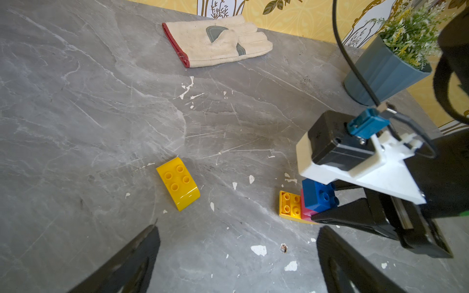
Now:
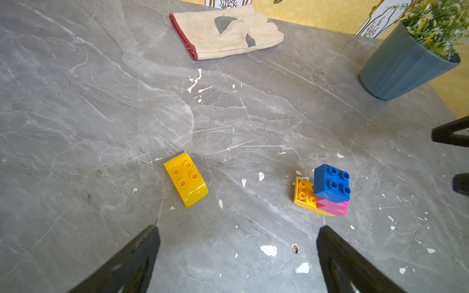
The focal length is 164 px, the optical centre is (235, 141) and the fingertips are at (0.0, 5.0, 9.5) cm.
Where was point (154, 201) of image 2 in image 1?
[146, 205]
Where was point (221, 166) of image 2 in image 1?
[212, 170]
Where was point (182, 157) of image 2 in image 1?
[174, 161]
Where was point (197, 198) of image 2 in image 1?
[189, 201]
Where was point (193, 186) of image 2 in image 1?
[185, 189]
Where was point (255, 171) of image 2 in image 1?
[246, 174]
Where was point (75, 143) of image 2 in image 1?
[67, 149]
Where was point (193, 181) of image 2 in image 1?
[185, 185]
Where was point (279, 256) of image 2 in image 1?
[269, 256]
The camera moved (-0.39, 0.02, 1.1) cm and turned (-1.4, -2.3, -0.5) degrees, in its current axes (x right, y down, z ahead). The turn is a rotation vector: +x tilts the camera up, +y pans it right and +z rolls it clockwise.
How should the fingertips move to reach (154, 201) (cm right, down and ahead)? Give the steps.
Match in image 1: (146, 205)
Lens distortion: small
Corrected for the turn = (146, 205) rotated by (1.4, 2.3, 0.5) degrees = (155, 198)
Shift in y = 198 - 201 = -3 px, too small to triangulate
Depth by eye ≈ 20.1 cm
Right of the camera ≈ -10.0 cm
Down from the camera ≈ 6.9 cm
Offset = (right, down, depth) - fingertips = (-10.0, 6.9, 20.1) - (0.0, 5.0, 9.5) = (-10.0, 1.9, 10.6) cm
Would closing now pinch that exact spot? no
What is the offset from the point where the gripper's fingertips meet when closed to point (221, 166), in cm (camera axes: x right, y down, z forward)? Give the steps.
Match in image 1: (212, 170)
Lens distortion: small
Corrected for the turn = (212, 170) rotated by (1.4, 2.3, 0.5) degrees = (219, 166)
Shift in x = 219 - 221 = -2 px, too small to triangulate
Depth by eye ≈ 24.1 cm
Right of the camera ≈ -2.1 cm
Down from the camera ≈ 3.5 cm
Offset = (right, down, depth) - fingertips = (-2.1, 3.5, 24.1) - (0.0, 5.0, 9.5) = (-2.1, -1.5, 14.6) cm
Would closing now pinch that exact spot? no
